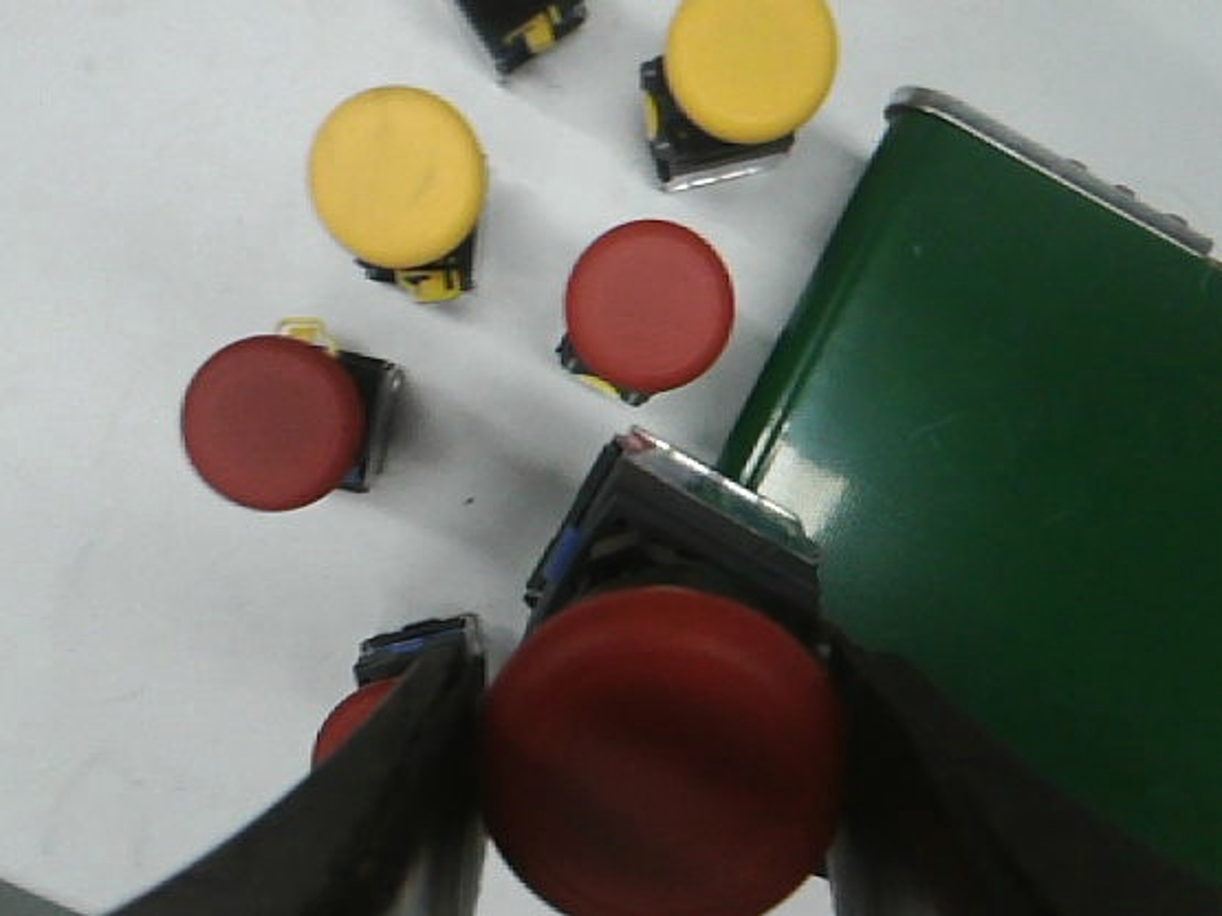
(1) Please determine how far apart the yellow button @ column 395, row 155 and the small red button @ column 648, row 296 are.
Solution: 6.2 cm
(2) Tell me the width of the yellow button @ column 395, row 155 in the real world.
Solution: 3.7 cm
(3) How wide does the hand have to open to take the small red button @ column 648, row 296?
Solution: 3.7 cm
